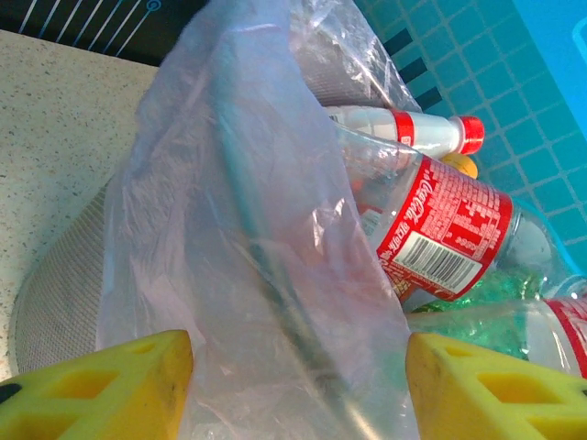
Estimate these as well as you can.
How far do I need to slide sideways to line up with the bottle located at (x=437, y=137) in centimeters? 10.1 cm to the right.
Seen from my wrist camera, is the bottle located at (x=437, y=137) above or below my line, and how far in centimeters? 0.8 cm up.
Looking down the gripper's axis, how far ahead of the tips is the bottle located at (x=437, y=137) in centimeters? About 19.7 cm.
